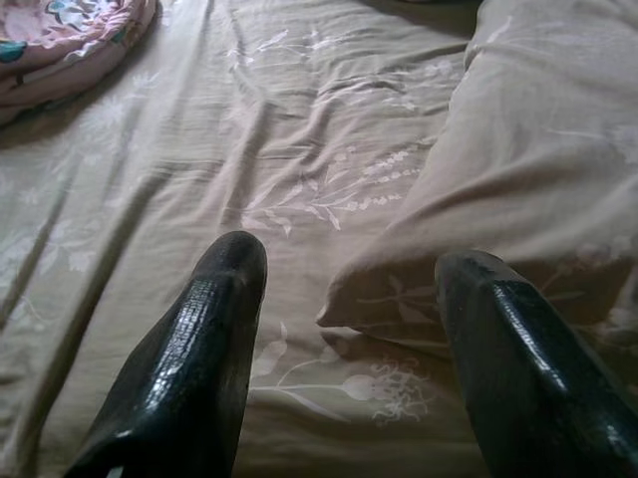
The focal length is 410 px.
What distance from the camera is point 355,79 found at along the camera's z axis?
1.987 feet

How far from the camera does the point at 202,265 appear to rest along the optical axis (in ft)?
0.267

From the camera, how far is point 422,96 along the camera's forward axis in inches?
22.15

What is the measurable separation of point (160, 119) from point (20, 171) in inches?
8.52

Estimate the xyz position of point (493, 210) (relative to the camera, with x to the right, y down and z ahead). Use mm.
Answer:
(127, -19, 293)

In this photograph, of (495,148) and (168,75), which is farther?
(168,75)

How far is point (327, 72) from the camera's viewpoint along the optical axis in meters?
0.628

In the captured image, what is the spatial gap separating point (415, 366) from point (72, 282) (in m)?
0.376

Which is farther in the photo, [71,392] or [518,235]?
[71,392]

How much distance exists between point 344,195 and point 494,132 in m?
0.180

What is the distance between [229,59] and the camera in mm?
685

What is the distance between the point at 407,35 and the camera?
65.1 cm

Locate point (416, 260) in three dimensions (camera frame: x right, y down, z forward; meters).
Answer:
(0.072, 0.018, 0.301)

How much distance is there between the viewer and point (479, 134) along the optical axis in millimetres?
352

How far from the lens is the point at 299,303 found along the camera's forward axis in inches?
15.24

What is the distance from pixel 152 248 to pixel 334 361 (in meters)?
0.252

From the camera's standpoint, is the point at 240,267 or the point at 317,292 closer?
the point at 240,267

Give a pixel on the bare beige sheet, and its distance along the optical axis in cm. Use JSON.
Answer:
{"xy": [298, 130], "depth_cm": 55.2}
